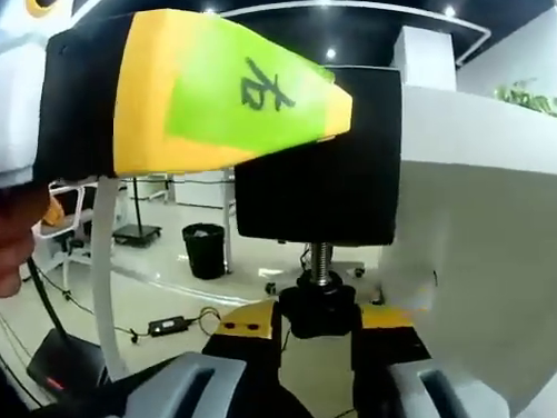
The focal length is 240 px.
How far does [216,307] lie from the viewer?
1.076 metres

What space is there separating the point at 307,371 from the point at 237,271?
84.8 centimetres

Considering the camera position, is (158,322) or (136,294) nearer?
(158,322)

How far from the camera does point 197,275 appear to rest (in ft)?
4.459

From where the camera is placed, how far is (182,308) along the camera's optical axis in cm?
104.0

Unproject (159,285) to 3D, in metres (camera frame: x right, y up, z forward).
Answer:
(-0.722, -0.457, 1.221)

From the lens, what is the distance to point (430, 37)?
2.036 metres

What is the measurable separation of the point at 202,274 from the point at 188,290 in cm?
16.7

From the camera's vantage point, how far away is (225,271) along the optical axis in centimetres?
143.8

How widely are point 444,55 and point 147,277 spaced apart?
3.997m

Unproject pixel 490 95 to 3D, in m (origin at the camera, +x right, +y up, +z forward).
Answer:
(2.964, 1.606, 1.998)

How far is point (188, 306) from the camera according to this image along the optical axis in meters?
1.066

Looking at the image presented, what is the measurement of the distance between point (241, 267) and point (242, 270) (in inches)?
1.87

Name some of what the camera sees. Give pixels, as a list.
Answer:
- desk (509, 211)

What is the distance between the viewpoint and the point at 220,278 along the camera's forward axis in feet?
4.436

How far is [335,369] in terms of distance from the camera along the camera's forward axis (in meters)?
0.687

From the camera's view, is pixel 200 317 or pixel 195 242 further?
pixel 195 242
